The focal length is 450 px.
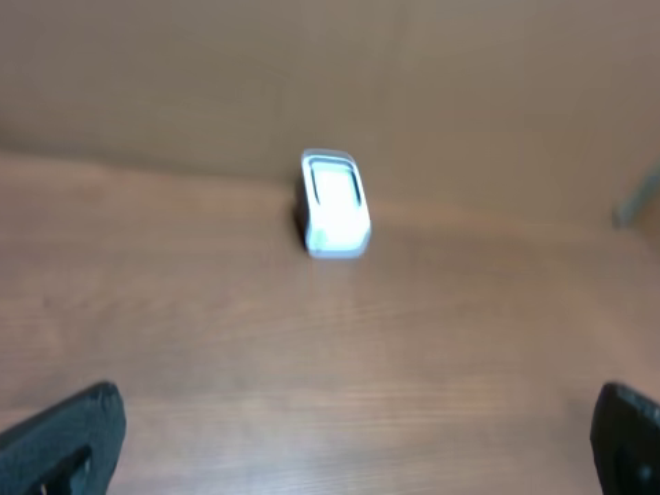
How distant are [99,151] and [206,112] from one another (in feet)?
0.547

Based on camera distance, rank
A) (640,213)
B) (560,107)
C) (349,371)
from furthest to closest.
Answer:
(640,213), (560,107), (349,371)

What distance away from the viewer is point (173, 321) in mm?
495

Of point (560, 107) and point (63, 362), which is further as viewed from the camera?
point (560, 107)

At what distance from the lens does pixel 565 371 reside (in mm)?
603

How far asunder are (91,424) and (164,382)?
389 mm

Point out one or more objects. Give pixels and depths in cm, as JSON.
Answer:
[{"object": "scanner", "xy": [336, 204], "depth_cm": 62.4}]

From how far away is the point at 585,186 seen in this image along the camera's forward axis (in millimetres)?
917

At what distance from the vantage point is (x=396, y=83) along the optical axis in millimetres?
670

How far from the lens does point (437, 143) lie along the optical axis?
2.503ft

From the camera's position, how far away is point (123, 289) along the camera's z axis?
50.8 cm

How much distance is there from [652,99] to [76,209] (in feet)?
3.163

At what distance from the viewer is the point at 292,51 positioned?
608 millimetres

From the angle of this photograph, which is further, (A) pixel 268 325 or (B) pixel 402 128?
(B) pixel 402 128

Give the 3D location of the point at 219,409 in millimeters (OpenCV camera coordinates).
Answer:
(-107, 157, 437)

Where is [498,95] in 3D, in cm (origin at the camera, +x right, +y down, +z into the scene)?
(27.7, -25.0, 72.0)

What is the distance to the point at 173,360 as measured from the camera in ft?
1.514

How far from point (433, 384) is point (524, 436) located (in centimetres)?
11.9
